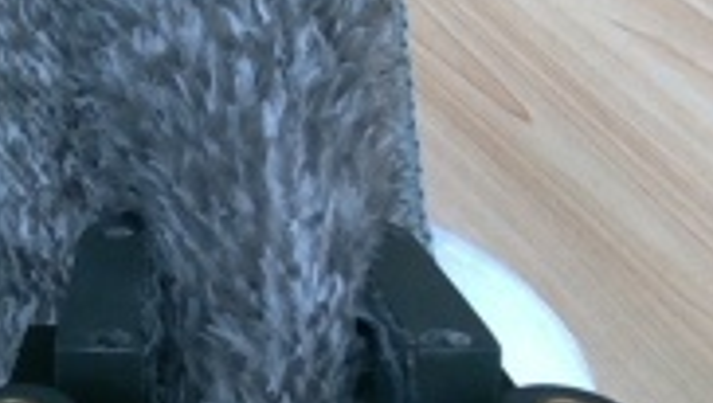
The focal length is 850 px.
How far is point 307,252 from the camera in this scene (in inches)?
3.27

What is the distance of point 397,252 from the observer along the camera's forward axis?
3.67 inches

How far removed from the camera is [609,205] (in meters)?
0.265

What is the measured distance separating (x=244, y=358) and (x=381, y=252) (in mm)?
20

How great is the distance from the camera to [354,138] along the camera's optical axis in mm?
89

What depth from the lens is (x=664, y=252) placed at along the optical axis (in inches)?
10.22

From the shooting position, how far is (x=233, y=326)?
0.081 meters

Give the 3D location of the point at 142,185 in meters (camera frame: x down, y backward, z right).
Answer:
(-0.002, -0.089, -0.023)

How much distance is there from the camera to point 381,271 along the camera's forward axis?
8.8 centimetres

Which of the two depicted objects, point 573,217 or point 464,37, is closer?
point 573,217

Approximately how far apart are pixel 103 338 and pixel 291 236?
21mm

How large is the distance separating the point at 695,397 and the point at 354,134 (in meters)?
0.184

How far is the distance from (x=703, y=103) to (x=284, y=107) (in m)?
0.226

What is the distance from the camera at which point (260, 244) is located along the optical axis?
82 mm

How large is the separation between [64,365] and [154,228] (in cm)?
2.1

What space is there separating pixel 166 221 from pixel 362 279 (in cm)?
2.1

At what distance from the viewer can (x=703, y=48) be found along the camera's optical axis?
29.3 centimetres

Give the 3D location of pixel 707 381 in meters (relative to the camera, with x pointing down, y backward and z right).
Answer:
(0.047, -0.244, 0.088)

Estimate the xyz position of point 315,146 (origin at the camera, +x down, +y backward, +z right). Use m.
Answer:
(-0.005, -0.086, -0.004)
